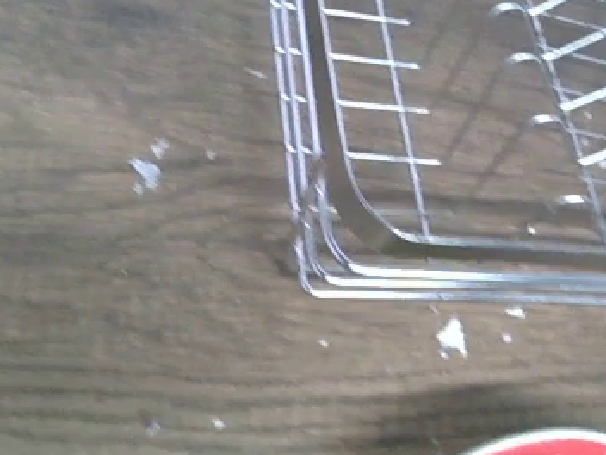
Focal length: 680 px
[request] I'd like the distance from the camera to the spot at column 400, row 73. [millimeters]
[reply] roughly 393mm
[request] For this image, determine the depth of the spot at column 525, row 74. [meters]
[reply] roughly 0.432m
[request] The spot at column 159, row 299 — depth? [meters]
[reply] roughly 0.283m
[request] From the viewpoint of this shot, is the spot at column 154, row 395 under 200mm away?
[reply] no
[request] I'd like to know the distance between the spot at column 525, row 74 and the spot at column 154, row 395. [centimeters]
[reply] roughly 30.9cm
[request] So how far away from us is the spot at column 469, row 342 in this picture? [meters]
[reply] roughly 0.328m
